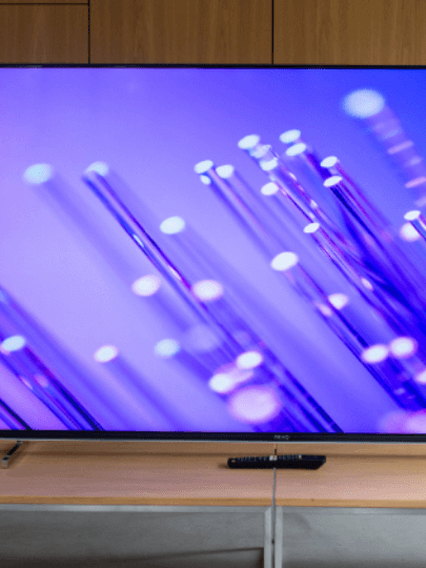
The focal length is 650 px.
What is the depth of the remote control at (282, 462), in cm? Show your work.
Edge pixels: (226, 461), (325, 462)
Actual span across the line of sight ≈ 29.3 cm
Span in the image = √((325 − 226)² + (462 − 461)²) = 99 px
Depth = focal length × actual span ÷ span in the image = 650 × 29.3 ÷ 99 = 192.4 cm
